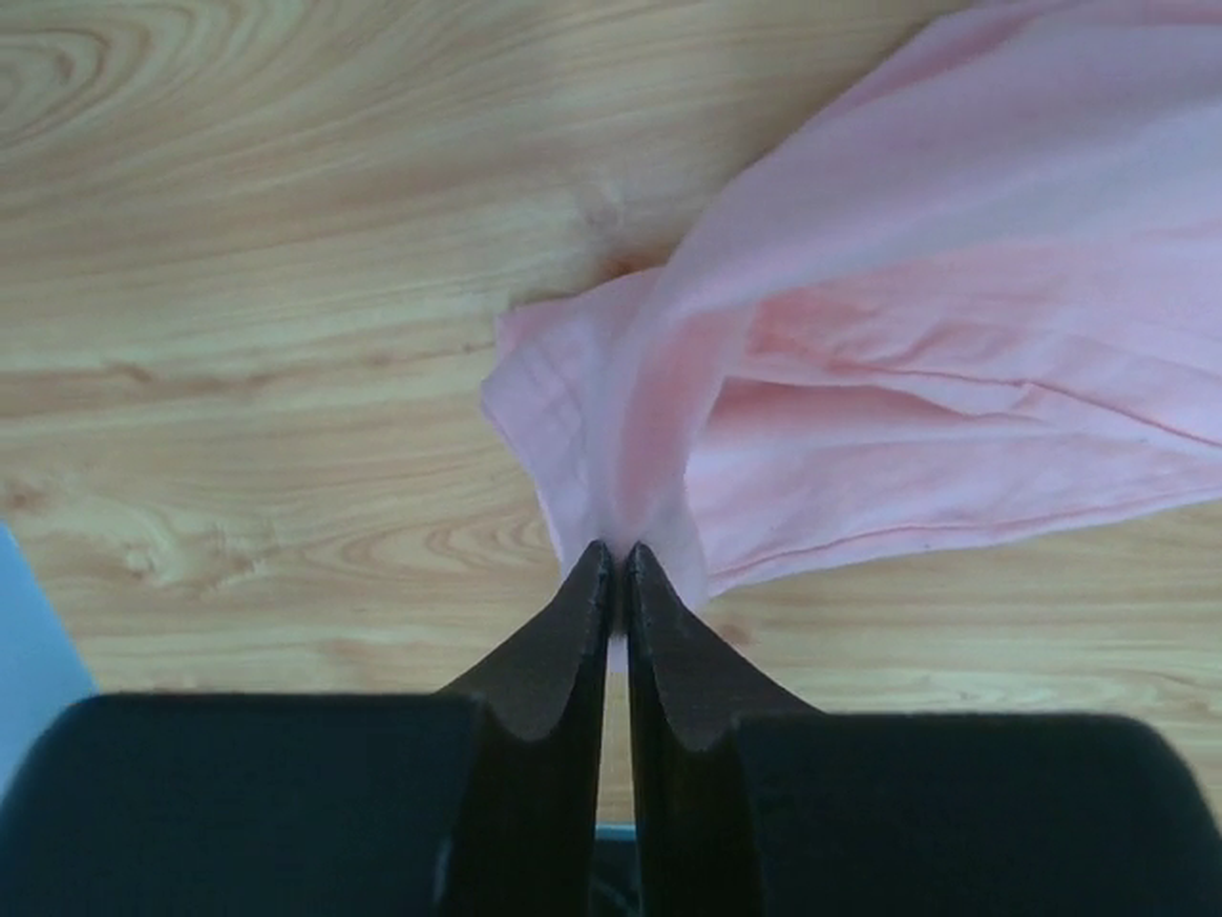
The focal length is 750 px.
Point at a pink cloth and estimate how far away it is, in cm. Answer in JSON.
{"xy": [936, 333], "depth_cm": 23.3}
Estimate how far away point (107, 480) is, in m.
0.338
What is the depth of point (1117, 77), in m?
0.190
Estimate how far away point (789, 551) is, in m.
0.291
